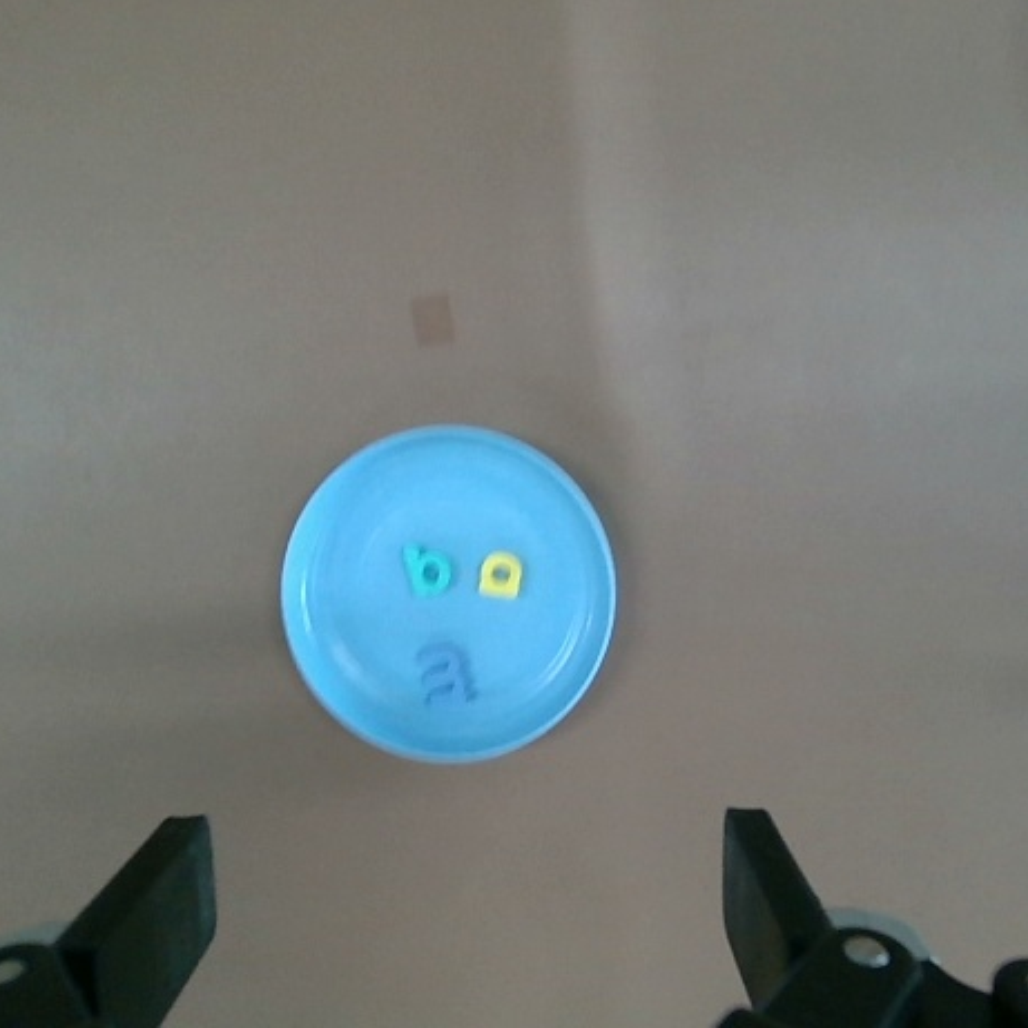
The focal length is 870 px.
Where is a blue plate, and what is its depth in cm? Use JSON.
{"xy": [447, 569], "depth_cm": 52.4}
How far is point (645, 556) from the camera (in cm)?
53.0
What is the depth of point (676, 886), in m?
0.541
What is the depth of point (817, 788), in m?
0.535
